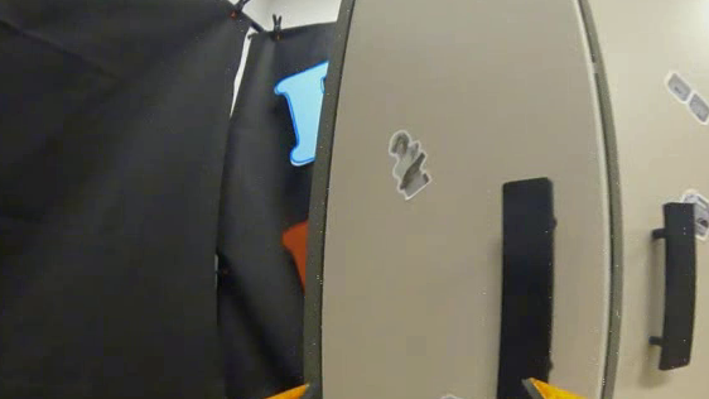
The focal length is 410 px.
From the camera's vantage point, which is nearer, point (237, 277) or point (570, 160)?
point (570, 160)

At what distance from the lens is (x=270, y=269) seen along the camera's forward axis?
1.120 m

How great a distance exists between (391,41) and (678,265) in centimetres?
35.1

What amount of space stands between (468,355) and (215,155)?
40.51 inches

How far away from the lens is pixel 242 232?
114.4 cm

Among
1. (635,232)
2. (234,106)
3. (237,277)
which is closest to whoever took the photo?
(635,232)

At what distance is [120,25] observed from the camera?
0.743 metres

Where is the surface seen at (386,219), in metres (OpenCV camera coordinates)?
(0.027, 0.019, 0.351)

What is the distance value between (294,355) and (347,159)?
87.0 cm

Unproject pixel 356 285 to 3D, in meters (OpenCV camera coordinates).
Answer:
(0.000, 0.087, 0.359)

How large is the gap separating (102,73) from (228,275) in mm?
697

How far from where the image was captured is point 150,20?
0.829 metres

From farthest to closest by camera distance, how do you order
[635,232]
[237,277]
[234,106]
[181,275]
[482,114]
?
[234,106] → [237,277] → [181,275] → [482,114] → [635,232]

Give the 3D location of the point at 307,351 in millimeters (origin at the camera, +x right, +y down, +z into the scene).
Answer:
(-53, 169, 380)

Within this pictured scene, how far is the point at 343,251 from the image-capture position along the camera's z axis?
0.374 metres

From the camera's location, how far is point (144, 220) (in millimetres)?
877

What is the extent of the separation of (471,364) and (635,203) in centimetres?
18.5

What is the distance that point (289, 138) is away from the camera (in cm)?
123.3

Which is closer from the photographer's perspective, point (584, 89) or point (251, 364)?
point (584, 89)

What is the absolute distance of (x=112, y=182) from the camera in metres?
0.793

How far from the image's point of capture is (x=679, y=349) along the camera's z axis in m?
0.199

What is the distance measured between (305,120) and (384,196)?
902mm
